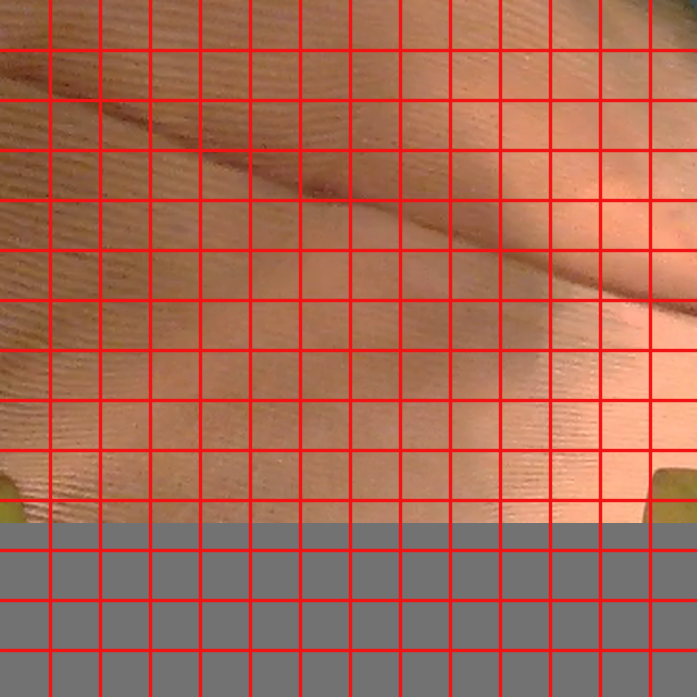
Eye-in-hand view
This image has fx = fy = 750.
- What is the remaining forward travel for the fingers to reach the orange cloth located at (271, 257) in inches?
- 0.6 inches
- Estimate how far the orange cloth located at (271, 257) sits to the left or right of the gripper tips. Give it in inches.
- Left: 0.3 inches
